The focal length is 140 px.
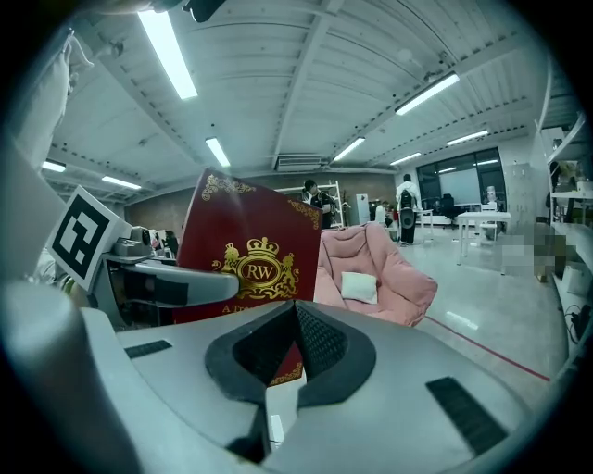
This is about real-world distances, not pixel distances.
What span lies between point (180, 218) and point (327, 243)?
4.510 m

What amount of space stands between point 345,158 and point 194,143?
4.270 m

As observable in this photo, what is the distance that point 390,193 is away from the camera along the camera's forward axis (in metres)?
4.810

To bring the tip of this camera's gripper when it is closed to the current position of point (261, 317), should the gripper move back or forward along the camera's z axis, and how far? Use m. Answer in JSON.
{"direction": "back", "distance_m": 0.024}

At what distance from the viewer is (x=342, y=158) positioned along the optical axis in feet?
13.738

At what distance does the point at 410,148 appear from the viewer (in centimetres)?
326.7

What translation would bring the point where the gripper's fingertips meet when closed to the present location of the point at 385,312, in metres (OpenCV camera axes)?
(0.472, 0.360, 0.500)

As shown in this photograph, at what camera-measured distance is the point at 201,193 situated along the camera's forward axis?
12.2cm

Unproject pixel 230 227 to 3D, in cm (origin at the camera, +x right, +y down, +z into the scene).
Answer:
(-6.9, -0.7, 13.5)

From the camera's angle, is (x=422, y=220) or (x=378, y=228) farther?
(x=422, y=220)

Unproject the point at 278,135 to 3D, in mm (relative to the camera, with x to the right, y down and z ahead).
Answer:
(-381, -1963, 2434)

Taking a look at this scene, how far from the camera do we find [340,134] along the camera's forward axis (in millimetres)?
2795

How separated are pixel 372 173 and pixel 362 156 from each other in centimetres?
95.9

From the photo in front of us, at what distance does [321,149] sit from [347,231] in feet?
11.049

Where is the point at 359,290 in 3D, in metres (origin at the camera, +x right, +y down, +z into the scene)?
(0.369, 0.333, 0.754)

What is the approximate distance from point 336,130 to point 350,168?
2.104 meters

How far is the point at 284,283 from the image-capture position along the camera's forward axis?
0.510 feet

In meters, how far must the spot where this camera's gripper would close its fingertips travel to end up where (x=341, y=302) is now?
0.565

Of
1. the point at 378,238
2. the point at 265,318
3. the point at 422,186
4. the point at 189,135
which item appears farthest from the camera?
the point at 422,186

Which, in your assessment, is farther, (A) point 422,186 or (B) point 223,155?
(A) point 422,186

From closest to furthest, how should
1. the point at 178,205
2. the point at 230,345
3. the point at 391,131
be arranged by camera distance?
the point at 230,345 < the point at 391,131 < the point at 178,205

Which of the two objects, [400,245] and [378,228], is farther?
[400,245]

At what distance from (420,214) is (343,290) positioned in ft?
11.041

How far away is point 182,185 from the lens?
134.56 inches

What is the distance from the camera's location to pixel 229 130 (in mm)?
2060

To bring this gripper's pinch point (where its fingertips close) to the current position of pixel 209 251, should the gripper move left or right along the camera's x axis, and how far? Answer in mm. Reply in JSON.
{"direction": "left", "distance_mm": 80}

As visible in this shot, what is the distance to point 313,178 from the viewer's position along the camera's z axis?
433.8 cm
